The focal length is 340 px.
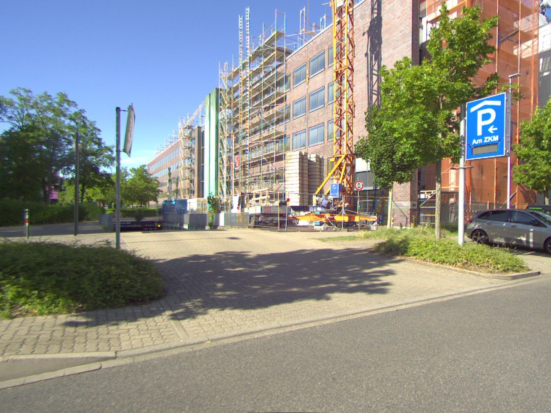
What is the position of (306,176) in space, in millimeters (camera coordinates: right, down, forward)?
(2313, -2109, 24809)

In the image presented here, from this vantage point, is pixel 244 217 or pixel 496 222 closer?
pixel 496 222

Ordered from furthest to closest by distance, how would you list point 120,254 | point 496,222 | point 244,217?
point 244,217 → point 496,222 → point 120,254

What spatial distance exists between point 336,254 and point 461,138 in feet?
15.4

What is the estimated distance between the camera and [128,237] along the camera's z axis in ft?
40.2

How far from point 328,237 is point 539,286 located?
785cm

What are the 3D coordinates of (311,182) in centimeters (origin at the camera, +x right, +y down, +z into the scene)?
(262, -172, 2475)

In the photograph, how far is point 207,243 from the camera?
11.4 meters

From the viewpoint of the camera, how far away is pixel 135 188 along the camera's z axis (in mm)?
63386

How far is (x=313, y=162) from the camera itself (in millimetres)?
24651

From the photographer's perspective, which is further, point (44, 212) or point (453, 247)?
point (44, 212)

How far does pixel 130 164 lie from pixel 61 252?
65544mm

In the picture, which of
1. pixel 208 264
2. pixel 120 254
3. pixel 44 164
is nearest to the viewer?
pixel 120 254

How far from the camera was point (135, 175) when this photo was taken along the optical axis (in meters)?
64.2

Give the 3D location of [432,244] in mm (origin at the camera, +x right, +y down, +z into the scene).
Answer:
(4404, 1031, 9332)

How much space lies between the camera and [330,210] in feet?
72.5

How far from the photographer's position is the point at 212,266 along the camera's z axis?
7.91m

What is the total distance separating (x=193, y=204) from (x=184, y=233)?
24339 mm

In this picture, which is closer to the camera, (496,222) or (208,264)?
(208,264)

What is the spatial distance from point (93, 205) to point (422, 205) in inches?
1672

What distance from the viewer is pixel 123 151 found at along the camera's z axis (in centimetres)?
667

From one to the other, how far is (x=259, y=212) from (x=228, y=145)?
27.3 meters

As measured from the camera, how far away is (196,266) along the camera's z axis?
781 cm
